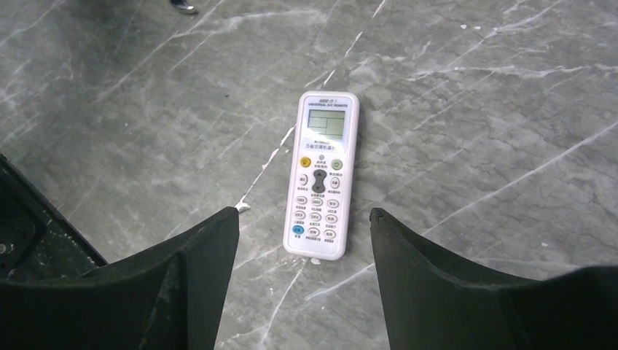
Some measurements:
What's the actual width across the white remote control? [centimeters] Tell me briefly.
Around 4.8 cm across.
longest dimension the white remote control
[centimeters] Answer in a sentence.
It's about 12.9 cm long.
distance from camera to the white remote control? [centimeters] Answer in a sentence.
I'd say 25.0 cm.
